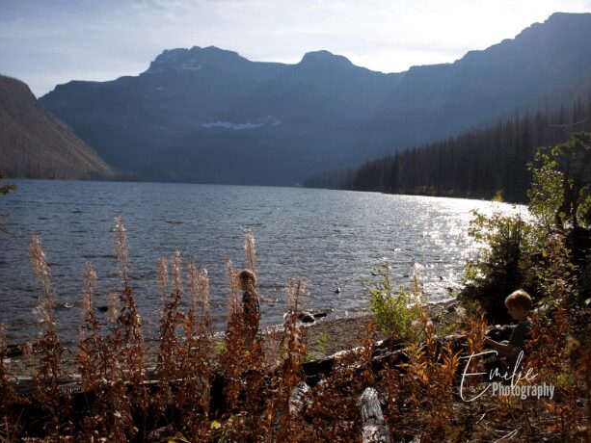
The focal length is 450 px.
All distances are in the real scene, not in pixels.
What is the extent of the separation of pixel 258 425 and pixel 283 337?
0.71 metres

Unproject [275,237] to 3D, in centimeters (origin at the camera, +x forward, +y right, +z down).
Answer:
(4988, -223, 177)

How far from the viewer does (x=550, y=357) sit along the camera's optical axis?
4.06 metres

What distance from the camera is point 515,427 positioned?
4.42 meters

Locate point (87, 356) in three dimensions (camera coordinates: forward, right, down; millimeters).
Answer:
(3707, -1706, 1111)

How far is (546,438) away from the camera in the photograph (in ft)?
12.5

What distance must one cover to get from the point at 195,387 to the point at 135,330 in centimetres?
73

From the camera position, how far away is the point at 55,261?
32.6m

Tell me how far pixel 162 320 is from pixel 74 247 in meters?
39.5

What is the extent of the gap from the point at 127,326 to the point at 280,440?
168cm

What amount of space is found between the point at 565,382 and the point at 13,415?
21.0ft

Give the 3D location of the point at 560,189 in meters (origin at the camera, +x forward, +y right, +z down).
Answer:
(13.01, 7.63, -0.93)

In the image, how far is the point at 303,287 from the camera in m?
3.54

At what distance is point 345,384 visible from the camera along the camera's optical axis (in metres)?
5.62

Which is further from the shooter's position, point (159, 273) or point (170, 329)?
point (159, 273)

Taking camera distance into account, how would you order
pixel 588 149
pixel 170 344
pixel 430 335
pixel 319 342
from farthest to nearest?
pixel 319 342, pixel 588 149, pixel 170 344, pixel 430 335

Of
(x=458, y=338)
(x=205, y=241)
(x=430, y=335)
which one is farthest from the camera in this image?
(x=205, y=241)

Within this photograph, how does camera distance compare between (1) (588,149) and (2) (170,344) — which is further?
(1) (588,149)

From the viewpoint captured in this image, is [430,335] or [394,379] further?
[394,379]

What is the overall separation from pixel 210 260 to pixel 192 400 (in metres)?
30.7

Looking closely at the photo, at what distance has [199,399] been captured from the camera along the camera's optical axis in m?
4.30

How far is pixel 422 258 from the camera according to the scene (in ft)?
130

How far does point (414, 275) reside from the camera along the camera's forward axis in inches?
174
